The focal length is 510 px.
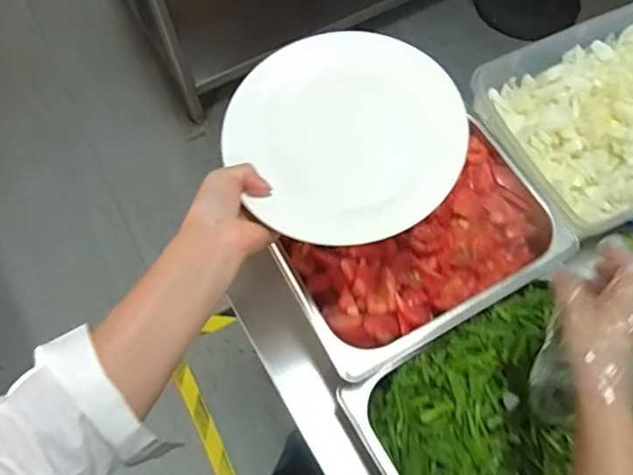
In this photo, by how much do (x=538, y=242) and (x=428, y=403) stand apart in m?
0.24

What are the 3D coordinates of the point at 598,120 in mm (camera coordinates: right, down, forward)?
(405, -169, 724)

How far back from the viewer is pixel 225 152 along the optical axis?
1.550 ft

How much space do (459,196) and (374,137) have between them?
19.0cm

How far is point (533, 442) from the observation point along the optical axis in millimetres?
555

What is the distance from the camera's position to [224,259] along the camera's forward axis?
16.10 inches

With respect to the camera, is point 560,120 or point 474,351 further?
point 560,120

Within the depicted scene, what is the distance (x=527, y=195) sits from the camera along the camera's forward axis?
0.63 m

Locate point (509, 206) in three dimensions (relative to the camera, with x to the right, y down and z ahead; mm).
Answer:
(237, -38, 623)

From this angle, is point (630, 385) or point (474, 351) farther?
point (474, 351)

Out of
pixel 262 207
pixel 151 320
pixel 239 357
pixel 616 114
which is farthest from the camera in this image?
pixel 239 357

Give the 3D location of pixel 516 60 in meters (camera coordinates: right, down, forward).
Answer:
(0.285, -0.253, 0.723)

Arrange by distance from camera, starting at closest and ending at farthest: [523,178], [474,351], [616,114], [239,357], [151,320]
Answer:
[151,320] < [474,351] < [523,178] < [616,114] < [239,357]

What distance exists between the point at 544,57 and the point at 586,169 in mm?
178

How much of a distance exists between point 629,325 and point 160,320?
366 millimetres

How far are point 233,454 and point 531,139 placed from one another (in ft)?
3.53

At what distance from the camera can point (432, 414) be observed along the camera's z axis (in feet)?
1.74

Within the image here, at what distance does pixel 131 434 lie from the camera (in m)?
0.36

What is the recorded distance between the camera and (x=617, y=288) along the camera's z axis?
0.42 metres

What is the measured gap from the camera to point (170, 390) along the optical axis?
4.483 ft

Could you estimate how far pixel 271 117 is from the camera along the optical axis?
492mm

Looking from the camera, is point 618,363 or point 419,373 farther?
point 419,373

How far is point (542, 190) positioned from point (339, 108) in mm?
295
